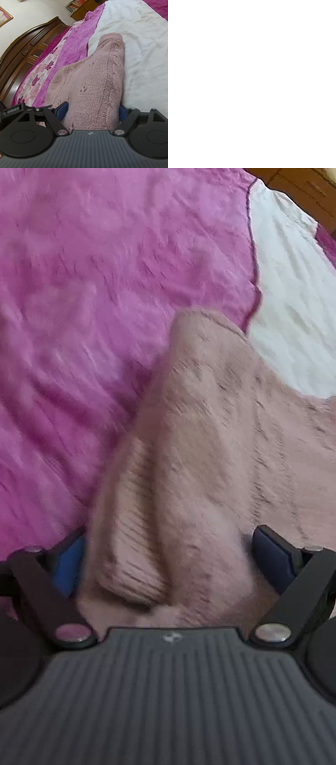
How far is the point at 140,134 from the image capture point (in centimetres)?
4.8

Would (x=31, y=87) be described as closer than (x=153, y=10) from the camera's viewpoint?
No

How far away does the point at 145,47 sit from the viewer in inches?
5.61

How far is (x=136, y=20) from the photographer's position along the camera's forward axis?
0.210m

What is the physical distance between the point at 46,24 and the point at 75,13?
938 mm

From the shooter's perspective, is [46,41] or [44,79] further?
[46,41]

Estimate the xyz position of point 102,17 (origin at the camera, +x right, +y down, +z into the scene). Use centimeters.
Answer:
(10.8, -42.0, 49.6)

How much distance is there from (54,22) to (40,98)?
5.239 ft

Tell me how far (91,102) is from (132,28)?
230mm

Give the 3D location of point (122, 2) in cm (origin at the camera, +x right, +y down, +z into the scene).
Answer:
(22.8, -50.5, 40.5)

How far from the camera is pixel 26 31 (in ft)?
3.526

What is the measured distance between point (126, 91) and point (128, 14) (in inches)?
12.52

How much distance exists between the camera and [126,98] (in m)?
0.121

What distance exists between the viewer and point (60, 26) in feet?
4.862

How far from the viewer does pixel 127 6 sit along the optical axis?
0.305 m

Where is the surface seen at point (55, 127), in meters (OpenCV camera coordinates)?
(-0.021, 0.032, 0.063)

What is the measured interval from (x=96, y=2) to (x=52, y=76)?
196.4cm

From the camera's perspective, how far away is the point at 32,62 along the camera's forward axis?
0.993 metres

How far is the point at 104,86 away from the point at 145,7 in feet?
1.113

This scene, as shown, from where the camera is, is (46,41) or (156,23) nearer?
(156,23)

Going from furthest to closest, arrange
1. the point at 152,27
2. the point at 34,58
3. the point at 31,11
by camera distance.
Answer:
the point at 31,11
the point at 34,58
the point at 152,27

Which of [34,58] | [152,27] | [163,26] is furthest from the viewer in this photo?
[34,58]

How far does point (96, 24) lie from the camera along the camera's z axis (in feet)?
1.558
